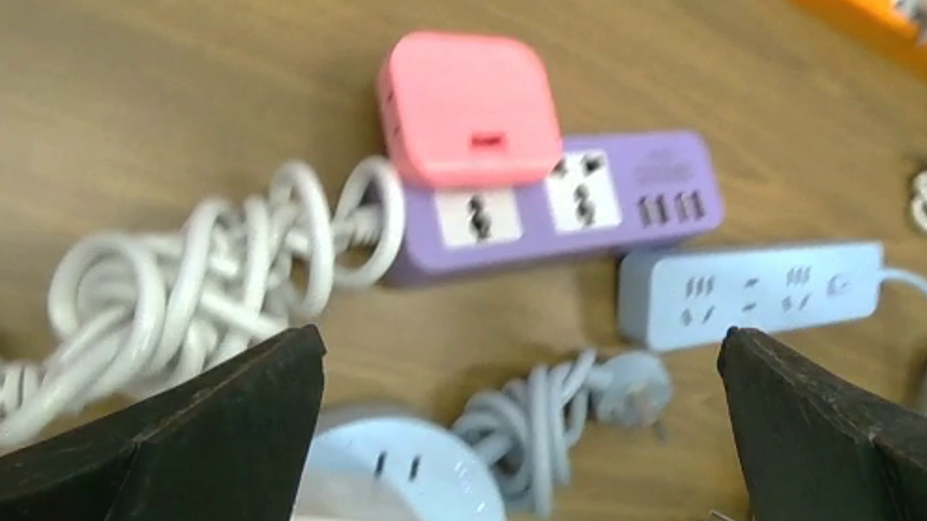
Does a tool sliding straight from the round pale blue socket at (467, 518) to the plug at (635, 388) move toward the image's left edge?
No

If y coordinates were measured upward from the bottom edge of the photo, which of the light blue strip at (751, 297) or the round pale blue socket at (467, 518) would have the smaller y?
The round pale blue socket

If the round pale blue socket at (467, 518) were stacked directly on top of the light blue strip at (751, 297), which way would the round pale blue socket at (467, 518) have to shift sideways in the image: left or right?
Right

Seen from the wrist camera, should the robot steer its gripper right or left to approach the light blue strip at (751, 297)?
Right

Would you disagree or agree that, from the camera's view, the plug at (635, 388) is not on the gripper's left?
Agree

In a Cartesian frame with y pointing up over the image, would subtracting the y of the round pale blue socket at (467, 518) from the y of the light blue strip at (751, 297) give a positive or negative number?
Positive

